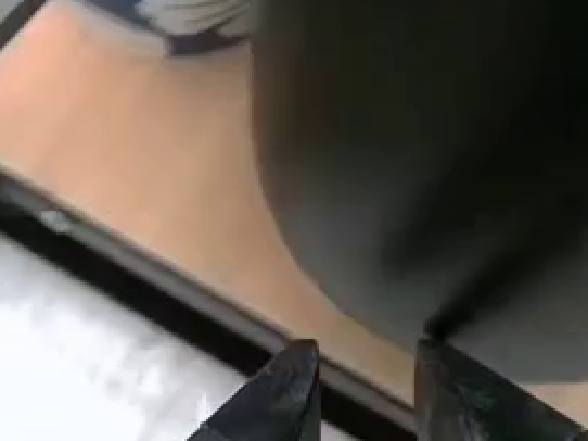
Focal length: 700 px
In the depth comparison of the spot at pixel (207, 146) and the black mug at (586, 103), the closer one is the black mug at (586, 103).
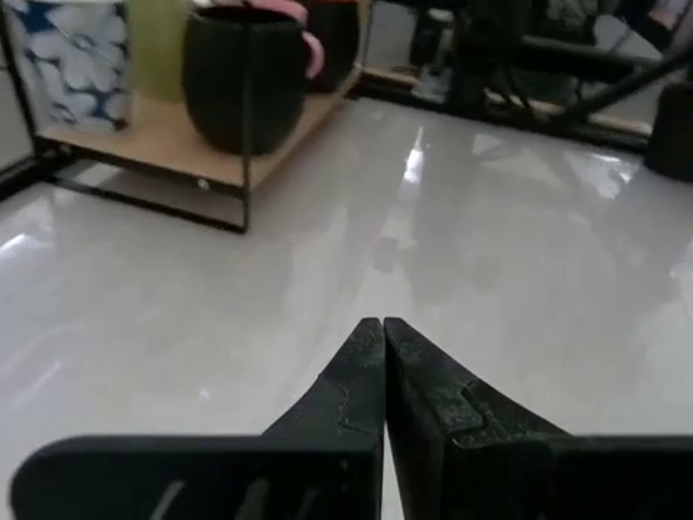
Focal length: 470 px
In the depth comparison of the spot at pixel (140, 429) and the dark frame post at (246, 130), the closer one is the spot at pixel (140, 429).
